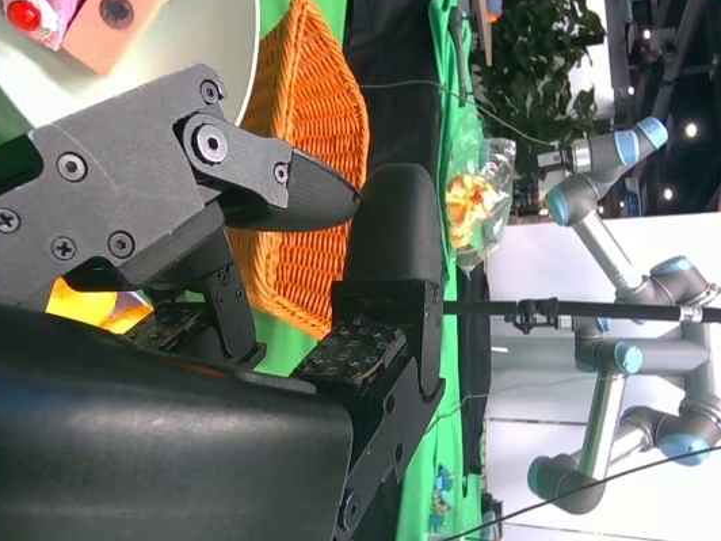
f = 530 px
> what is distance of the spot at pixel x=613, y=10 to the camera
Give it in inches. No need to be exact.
178 inches.
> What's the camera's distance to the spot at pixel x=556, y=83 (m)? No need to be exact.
4.11 meters.
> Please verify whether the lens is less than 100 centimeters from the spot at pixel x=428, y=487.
Yes.
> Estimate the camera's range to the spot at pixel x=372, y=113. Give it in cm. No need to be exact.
109 centimeters.
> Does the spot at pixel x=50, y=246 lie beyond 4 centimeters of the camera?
Yes.
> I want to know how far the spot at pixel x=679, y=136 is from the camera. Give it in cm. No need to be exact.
456 centimeters.
